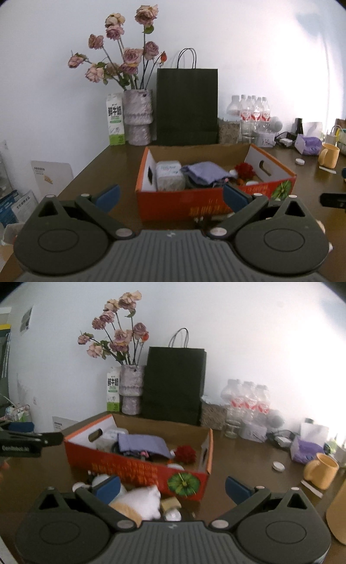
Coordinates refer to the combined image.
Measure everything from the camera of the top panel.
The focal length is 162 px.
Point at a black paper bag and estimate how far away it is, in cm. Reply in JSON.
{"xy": [187, 106], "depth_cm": 64.3}
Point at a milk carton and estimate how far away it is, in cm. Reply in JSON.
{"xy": [115, 121], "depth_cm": 68.4}
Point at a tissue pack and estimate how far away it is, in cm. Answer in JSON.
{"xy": [170, 173], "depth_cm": 36.8}
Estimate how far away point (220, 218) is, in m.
0.270
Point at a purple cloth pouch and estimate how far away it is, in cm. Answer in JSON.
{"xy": [205, 173], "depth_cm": 35.0}
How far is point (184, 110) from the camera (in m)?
0.649
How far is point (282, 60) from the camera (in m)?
0.649
